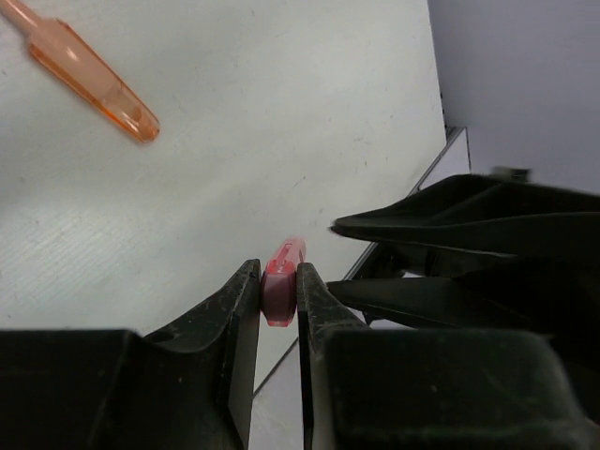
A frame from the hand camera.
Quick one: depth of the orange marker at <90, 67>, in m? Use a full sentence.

The orange marker at <90, 67> sits 0.219 m from the camera.

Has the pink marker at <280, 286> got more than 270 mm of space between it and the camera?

no

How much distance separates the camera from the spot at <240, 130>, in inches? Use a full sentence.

The range from the camera to the spot at <240, 130> is 12.6 in.

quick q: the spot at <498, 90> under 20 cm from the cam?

no

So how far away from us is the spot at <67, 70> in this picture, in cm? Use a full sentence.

The depth of the spot at <67, 70> is 21.1 cm.

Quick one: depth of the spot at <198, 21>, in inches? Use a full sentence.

The spot at <198, 21> is at a depth of 10.8 in.

